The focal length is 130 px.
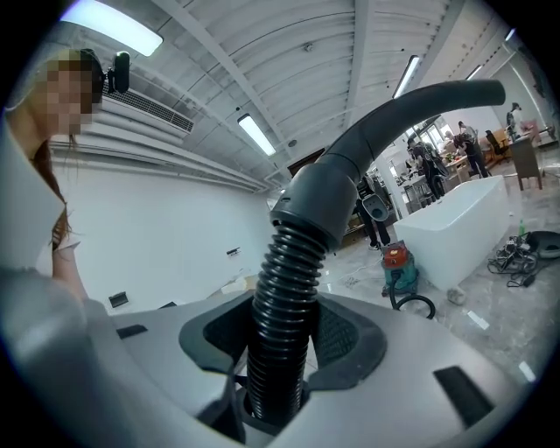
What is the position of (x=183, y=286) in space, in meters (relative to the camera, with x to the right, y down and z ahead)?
(-1.169, 0.712, 1.266)

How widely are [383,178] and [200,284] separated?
4395mm

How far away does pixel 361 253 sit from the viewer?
2285mm

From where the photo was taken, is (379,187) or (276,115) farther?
(379,187)

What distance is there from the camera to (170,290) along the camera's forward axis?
3.632 feet

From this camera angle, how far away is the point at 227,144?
210.9cm

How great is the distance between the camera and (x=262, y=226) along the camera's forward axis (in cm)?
381.0

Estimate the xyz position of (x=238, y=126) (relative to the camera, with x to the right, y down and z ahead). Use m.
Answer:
(-0.731, -1.655, 1.831)

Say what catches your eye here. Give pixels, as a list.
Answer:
- grey cuff (319, 206)
- hose (281, 342)

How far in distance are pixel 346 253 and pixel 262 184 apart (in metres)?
2.971

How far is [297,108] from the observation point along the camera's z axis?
1903 millimetres

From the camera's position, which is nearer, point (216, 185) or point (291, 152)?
point (216, 185)

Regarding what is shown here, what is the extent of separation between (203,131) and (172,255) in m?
1.823

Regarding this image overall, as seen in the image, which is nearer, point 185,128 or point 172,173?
point 185,128

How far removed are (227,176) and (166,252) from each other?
1895 mm

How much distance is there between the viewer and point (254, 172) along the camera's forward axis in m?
3.565

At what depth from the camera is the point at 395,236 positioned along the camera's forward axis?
83.98 inches

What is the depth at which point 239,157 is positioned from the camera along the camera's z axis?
263.3 cm
